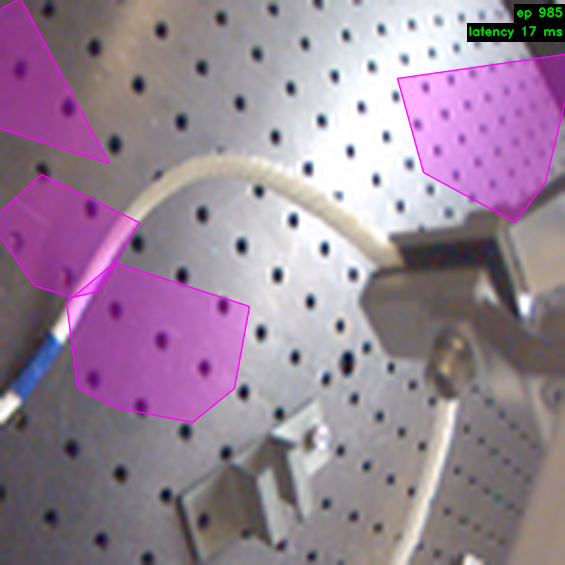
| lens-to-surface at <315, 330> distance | 12 inches |
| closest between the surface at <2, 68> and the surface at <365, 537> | the surface at <2, 68> |
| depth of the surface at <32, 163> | 8 inches |
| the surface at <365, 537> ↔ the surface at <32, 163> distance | 10 inches |
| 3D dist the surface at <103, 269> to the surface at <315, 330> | 5 inches |
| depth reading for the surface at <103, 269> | 8 inches |
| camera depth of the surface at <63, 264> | 8 inches |
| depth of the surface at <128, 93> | 9 inches |
